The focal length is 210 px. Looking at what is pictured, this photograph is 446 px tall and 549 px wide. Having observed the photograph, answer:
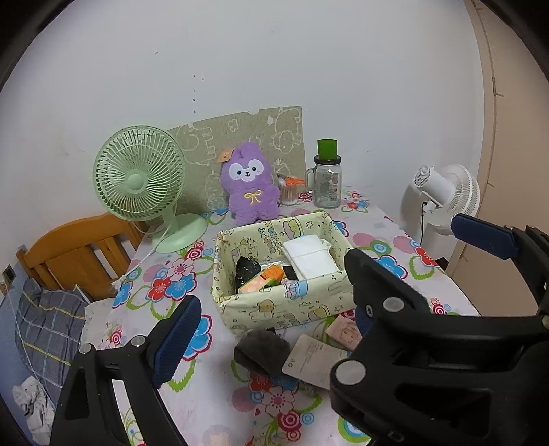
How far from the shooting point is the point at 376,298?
0.070m

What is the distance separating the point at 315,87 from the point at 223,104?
0.889 feet

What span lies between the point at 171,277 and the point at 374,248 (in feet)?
1.464

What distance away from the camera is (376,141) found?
62.9cm

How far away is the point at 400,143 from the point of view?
0.642m

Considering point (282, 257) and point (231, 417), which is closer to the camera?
point (231, 417)

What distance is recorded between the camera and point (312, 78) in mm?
480

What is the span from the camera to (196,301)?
11.0 cm

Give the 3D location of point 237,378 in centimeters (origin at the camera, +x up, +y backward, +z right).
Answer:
(-18.9, -24.1, -5.4)

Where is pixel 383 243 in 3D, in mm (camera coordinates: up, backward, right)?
(-8, -429, 239)

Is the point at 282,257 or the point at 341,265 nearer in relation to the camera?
the point at 341,265

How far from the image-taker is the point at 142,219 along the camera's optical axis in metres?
0.416

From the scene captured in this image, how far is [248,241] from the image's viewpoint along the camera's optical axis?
1.212 feet

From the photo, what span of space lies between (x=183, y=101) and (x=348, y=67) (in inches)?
19.89

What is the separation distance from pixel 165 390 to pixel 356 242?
462 mm

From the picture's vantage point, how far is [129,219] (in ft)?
1.312

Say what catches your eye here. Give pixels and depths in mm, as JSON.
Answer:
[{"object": "card tag", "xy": [314, 360], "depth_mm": 236}]

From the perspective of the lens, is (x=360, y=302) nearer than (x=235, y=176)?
Yes
